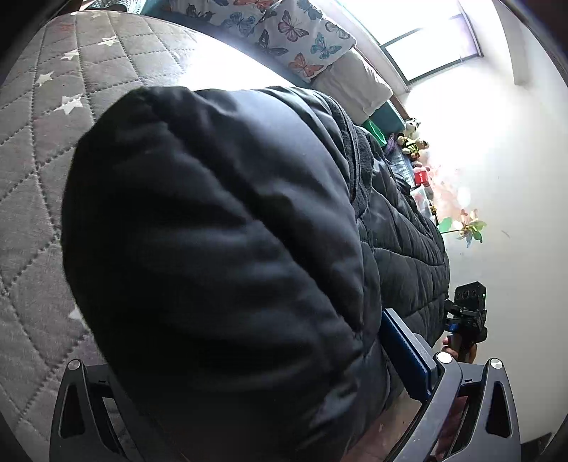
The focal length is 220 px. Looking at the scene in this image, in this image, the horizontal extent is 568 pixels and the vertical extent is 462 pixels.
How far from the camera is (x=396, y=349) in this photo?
8.5cm

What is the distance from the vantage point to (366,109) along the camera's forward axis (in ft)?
4.740

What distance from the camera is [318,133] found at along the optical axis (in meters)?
0.076

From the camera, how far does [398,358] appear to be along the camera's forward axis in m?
0.082

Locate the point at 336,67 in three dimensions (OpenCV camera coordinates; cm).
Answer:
(36.1, -125.5, 112.0)

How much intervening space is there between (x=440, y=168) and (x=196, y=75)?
2.148 m

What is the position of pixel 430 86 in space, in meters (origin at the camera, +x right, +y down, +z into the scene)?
(1.709, -1.894, 1.609)

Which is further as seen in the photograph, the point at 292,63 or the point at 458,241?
the point at 458,241

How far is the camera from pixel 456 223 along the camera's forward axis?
128.0 cm

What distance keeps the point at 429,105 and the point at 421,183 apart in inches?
45.64

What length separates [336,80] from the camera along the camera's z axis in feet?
3.997

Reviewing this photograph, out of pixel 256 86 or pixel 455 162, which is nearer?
pixel 256 86

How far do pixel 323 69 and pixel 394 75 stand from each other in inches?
51.73

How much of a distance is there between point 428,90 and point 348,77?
4.652 feet

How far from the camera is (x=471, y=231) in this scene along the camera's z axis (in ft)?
3.648

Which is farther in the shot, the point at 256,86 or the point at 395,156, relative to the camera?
the point at 395,156

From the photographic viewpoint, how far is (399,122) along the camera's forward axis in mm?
1642

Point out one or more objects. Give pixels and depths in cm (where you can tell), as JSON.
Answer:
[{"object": "bright window", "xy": [426, 42]}, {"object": "butterfly-print pillow", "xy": [294, 32]}, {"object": "grey quilted bedspread", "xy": [42, 170]}, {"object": "plain pale pillow", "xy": [355, 85], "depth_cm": 124.5}, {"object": "black padded jacket", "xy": [220, 256]}]
